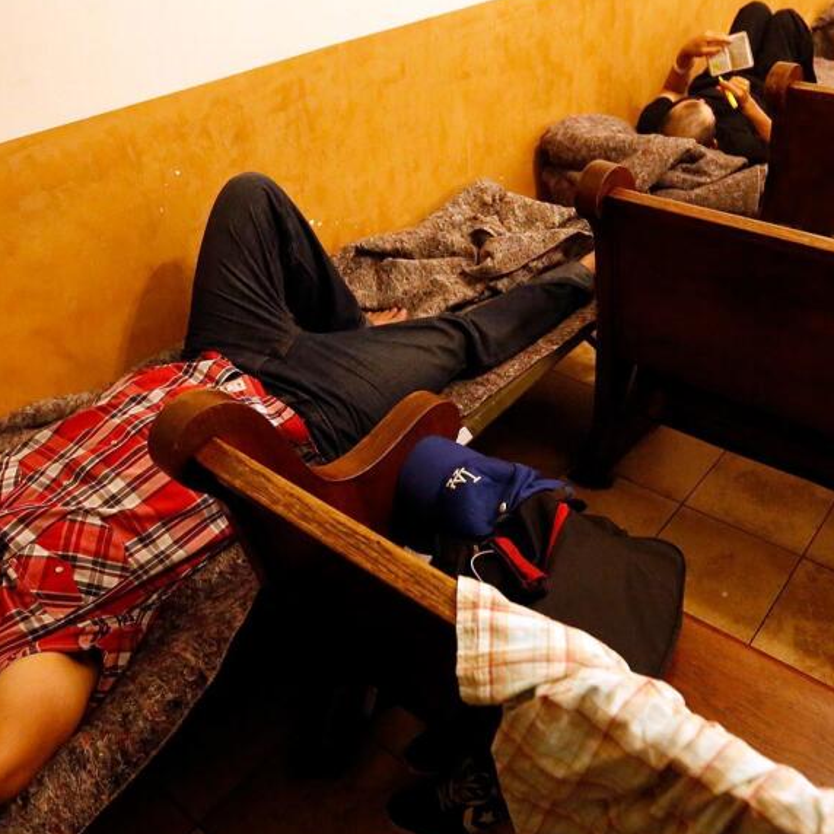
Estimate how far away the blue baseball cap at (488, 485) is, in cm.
119.8
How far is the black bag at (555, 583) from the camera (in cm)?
110.3
